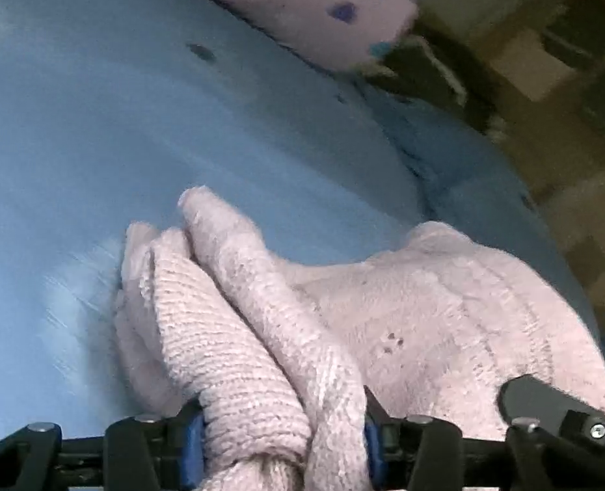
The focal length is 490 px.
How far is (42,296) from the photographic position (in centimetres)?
20.7

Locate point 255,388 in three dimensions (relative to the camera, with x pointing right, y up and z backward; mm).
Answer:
(-13, -40, -131)

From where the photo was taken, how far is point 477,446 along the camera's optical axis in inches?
3.81

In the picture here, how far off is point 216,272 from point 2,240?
12.7 cm

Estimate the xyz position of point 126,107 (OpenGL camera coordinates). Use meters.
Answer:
(-0.138, 0.111, -0.358)

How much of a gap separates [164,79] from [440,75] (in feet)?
3.117

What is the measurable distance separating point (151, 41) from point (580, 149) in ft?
3.224

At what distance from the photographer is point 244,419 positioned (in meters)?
0.124

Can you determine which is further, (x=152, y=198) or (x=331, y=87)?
(x=331, y=87)

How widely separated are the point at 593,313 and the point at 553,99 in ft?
1.981

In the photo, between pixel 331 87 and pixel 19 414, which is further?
pixel 331 87

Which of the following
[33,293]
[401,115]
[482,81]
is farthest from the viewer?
[482,81]

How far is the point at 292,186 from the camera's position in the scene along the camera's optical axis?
1.509 ft

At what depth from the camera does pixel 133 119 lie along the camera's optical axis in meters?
0.352

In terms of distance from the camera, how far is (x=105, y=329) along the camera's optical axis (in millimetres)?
223

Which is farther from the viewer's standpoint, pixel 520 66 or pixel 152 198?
pixel 520 66

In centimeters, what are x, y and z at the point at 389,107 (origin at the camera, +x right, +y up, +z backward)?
(18.3, 29.2, -98.8)

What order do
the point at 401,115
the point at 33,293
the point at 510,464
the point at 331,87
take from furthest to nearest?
the point at 401,115, the point at 331,87, the point at 33,293, the point at 510,464

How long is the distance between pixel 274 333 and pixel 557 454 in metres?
0.089

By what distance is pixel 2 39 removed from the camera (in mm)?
296

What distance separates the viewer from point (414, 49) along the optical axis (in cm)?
116.7

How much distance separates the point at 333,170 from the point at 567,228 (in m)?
0.675

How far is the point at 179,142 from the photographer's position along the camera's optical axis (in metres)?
0.376
